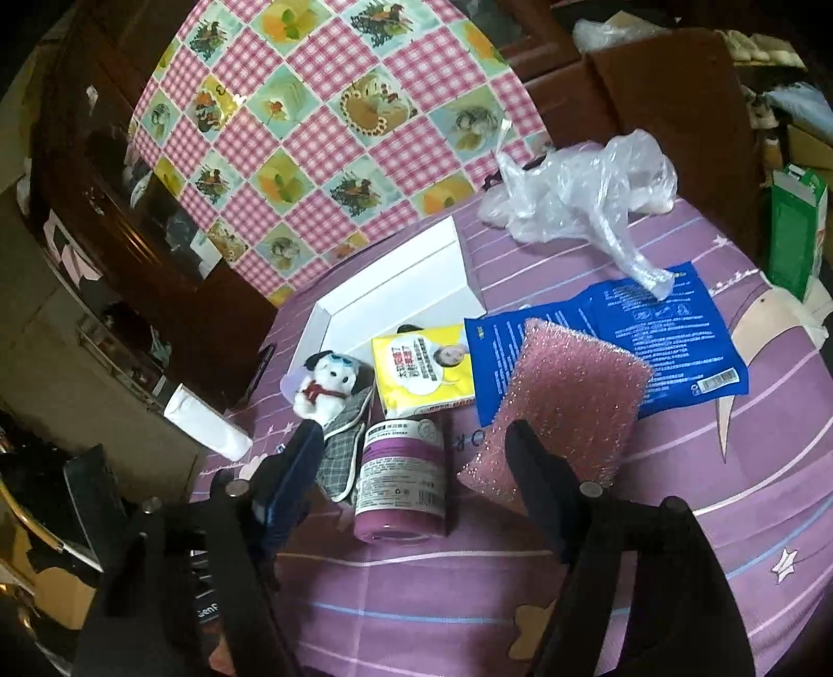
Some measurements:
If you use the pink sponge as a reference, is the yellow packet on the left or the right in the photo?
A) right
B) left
B

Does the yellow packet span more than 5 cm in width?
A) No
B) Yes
B

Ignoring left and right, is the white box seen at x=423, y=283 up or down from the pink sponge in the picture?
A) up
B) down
A

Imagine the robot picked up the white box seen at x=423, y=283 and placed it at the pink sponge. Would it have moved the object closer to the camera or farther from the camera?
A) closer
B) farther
A

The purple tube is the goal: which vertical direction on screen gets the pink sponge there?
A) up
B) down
B

